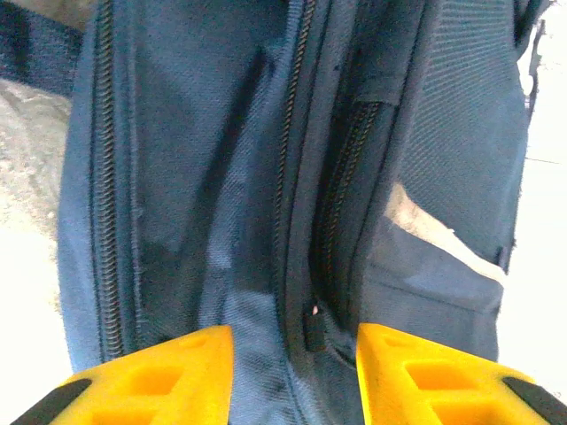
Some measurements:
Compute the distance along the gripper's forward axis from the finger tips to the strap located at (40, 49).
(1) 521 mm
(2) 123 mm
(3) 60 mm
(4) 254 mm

(3) 60 mm

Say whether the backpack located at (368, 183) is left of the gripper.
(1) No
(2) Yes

(1) No

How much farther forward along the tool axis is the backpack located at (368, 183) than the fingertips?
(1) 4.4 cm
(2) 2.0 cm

(2) 2.0 cm

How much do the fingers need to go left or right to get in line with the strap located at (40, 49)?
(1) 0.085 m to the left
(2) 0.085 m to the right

(1) 0.085 m to the left

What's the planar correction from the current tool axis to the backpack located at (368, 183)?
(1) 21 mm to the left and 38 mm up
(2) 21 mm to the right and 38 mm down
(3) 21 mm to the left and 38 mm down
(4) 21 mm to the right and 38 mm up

(4) 21 mm to the right and 38 mm up

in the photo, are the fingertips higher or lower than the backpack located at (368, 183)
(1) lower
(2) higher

(1) lower

